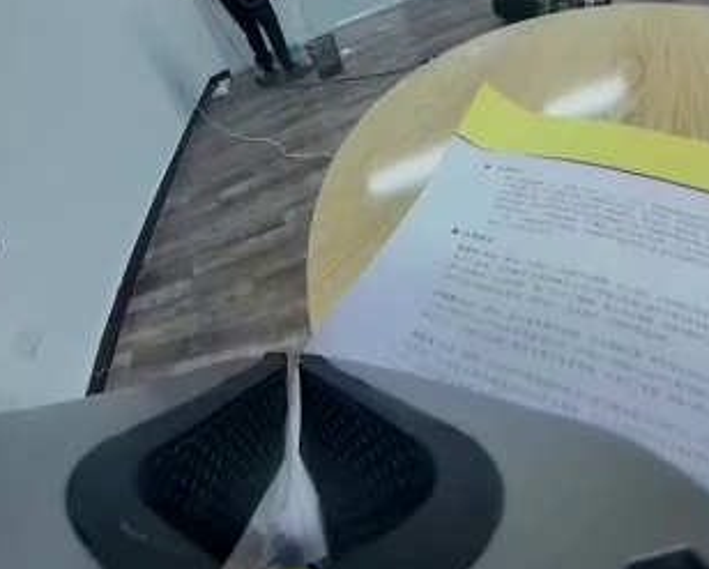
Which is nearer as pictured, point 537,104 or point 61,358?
point 537,104

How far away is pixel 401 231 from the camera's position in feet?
0.722

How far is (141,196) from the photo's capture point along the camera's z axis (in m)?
1.710

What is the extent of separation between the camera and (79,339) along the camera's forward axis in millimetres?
1144

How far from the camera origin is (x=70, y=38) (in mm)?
1194

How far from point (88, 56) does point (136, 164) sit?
731 mm

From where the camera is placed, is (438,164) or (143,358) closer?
(438,164)

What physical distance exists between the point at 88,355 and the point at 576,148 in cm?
156.5

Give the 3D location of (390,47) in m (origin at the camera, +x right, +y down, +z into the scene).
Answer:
(0.343, -1.813, 2.327)

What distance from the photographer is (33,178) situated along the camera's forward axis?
995 mm

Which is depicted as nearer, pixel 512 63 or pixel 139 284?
pixel 512 63

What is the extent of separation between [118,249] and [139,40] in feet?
5.877

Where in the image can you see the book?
(608,286)

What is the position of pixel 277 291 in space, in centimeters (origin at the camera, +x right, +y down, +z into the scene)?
(-26.6, 2.9, 121.6)

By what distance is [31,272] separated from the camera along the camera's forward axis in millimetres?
965

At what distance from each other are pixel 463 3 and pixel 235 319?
325.0cm

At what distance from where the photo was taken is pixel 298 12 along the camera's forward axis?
2.965 m

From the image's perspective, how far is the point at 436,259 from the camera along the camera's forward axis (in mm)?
200
